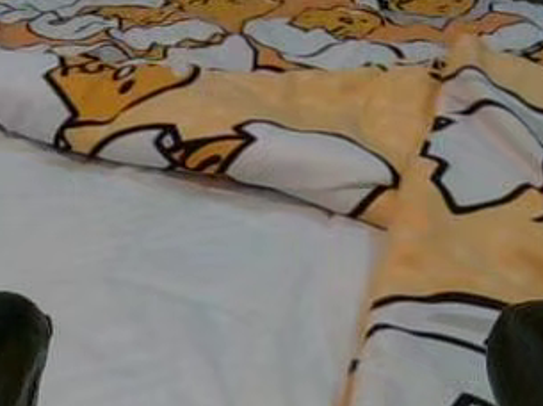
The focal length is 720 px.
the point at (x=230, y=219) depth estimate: 446 mm
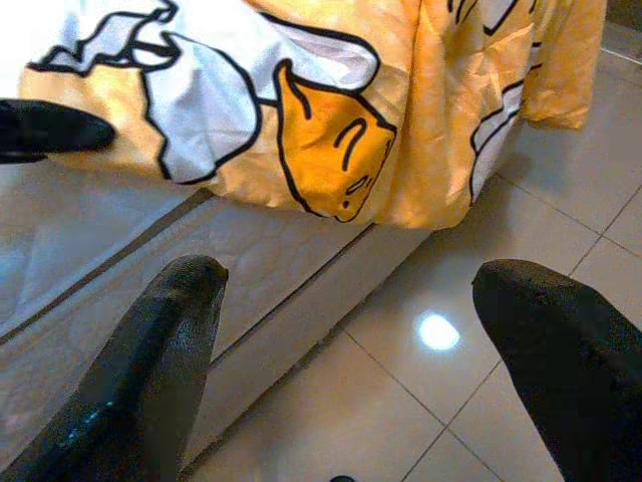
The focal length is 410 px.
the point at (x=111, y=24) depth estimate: 298 mm
